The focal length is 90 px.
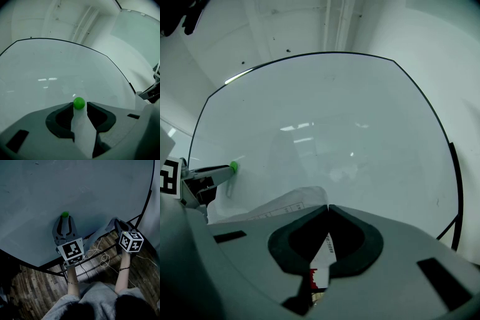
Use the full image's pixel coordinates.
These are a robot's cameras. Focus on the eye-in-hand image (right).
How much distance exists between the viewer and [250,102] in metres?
0.262

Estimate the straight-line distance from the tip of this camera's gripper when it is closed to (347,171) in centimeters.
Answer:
10.4

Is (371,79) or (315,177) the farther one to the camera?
(371,79)

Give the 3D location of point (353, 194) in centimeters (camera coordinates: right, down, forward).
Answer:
(6.7, 7.2, 18.1)

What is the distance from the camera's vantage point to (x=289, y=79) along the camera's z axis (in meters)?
0.270

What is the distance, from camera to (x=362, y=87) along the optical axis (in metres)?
0.241

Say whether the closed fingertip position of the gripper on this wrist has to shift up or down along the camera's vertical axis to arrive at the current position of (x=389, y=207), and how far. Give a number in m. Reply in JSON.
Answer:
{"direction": "down", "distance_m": 0.058}

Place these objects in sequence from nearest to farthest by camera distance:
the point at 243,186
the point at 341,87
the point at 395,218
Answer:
the point at 395,218 → the point at 243,186 → the point at 341,87

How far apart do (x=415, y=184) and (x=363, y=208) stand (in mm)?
159

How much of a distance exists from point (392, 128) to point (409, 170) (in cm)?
12.1

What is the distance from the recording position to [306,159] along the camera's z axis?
0.669 feet

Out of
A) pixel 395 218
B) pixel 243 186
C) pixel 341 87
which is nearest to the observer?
pixel 395 218

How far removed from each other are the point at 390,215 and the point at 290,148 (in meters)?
0.278

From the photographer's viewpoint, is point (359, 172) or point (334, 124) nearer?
point (359, 172)

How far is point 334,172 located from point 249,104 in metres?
0.355

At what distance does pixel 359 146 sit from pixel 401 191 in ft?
0.502

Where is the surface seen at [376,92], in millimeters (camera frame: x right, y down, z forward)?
(180, -223, 235)

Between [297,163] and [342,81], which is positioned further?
[342,81]

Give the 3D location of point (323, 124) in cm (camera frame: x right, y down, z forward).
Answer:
(0.7, -8.5, 21.9)

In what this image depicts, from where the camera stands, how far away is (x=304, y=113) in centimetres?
23.0

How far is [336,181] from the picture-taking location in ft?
0.621

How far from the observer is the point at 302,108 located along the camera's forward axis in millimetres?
235

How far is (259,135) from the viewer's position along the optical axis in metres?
0.229

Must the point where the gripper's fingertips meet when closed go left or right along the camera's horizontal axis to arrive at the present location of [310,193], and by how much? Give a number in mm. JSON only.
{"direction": "left", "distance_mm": 23}

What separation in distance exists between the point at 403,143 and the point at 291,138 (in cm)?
29.2

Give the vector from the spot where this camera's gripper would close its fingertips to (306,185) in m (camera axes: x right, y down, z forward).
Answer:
(-0.033, 0.002, 0.084)

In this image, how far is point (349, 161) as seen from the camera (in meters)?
0.196
